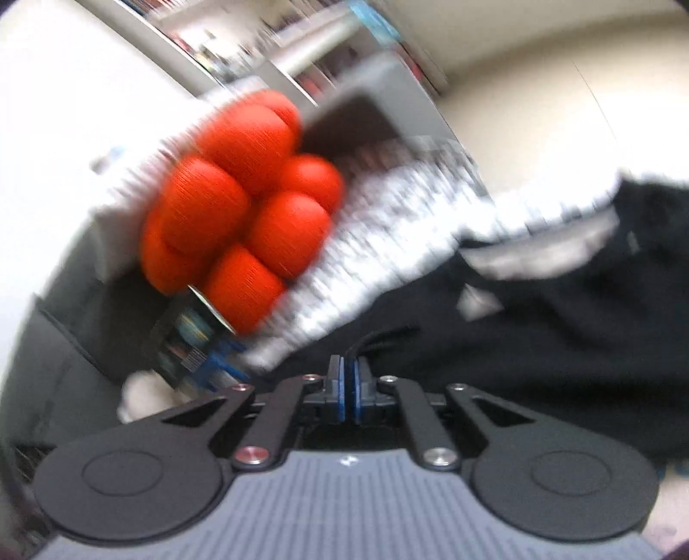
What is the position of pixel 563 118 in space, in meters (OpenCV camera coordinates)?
(0.750, -0.577, 0.806)

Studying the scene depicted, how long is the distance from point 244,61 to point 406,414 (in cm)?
141.6

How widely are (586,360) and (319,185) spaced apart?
0.399 meters

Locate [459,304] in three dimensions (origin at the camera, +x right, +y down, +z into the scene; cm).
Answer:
(8.1, 1.4, 21.8)

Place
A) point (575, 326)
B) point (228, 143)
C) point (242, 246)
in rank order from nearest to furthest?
point (575, 326), point (228, 143), point (242, 246)

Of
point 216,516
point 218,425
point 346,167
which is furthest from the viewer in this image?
point 346,167

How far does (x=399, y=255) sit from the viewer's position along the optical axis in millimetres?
320

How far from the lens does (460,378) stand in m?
0.181

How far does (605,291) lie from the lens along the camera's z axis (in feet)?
0.468

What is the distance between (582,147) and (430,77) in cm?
112.2

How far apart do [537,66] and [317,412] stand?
5.671ft

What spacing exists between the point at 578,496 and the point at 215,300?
1.454 ft

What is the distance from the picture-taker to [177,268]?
40.0 cm

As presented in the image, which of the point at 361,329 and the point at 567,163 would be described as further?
the point at 567,163

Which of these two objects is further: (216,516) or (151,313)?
(151,313)

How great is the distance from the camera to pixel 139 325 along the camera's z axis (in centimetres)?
57.7

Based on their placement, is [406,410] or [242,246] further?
[242,246]

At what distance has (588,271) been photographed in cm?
15.7

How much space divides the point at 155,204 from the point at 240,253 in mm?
156

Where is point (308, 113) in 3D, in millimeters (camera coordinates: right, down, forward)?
(-67, -311, 518)

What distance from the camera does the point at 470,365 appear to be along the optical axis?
0.182 m

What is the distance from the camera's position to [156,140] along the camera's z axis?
1.234 ft

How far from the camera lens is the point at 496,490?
0.043m
